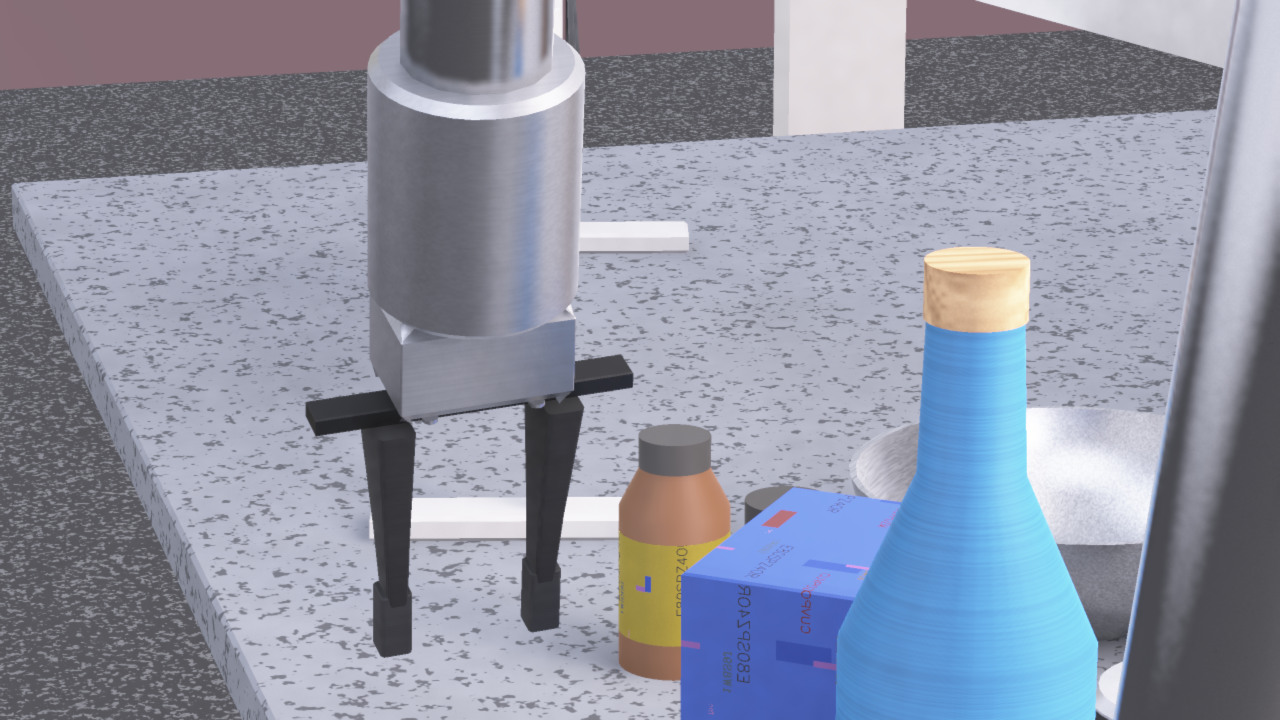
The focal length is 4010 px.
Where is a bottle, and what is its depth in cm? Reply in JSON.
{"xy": [664, 543], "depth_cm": 163.6}
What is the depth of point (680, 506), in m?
1.634
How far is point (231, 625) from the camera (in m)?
1.715
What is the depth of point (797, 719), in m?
1.240
